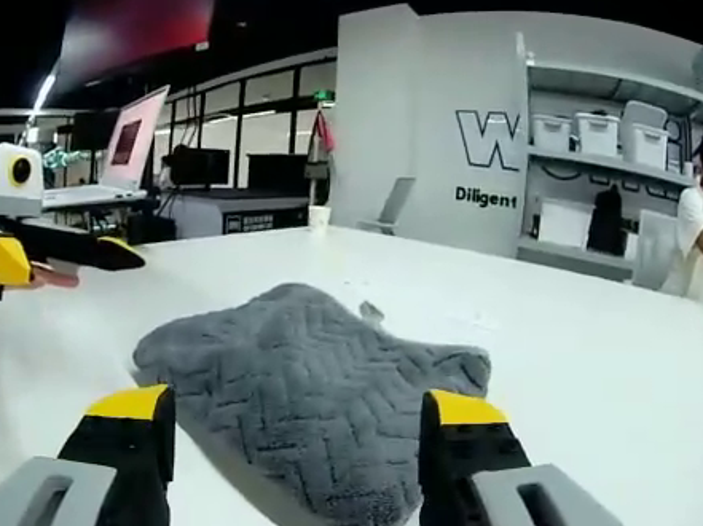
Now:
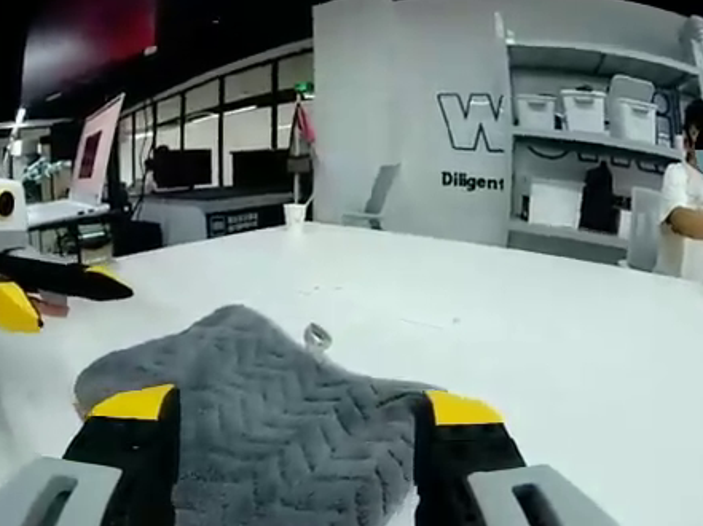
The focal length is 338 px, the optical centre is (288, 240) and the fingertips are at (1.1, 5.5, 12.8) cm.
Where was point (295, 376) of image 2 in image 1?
[358, 341]
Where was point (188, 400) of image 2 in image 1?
[268, 358]
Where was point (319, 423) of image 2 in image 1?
[387, 376]
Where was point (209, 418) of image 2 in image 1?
[297, 368]
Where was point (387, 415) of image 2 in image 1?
[443, 372]
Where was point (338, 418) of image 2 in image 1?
[400, 374]
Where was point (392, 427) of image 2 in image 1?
[449, 381]
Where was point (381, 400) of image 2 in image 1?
[436, 361]
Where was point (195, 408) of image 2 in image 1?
[280, 362]
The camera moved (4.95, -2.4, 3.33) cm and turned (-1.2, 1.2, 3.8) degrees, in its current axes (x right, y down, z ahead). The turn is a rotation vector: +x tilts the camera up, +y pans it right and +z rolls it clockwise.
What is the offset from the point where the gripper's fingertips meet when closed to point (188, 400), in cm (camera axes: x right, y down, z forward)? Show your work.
Match in image 1: (268, 358)
Lens distortion: too large to triangulate
Depth by eye ≈ 17.9 cm
Right of the camera ≈ -5.9 cm
Down from the camera ≈ 9.6 cm
Offset = (right, down, depth) - fingertips = (-5.9, 9.6, 17.9) - (1.1, 5.5, 12.8) = (-7.0, 4.1, 5.1) cm
Between the fingers? no
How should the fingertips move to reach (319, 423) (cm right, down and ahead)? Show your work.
Match in image 1: (387, 376)
Lens distortion: too large to triangulate
Depth by eye ≈ 17.5 cm
Right of the camera ≈ 1.8 cm
Down from the camera ≈ 10.6 cm
Offset = (right, down, depth) - fingertips = (1.8, 10.6, 17.5) - (1.1, 5.5, 12.8) = (0.7, 5.1, 4.7) cm
Between the fingers? no
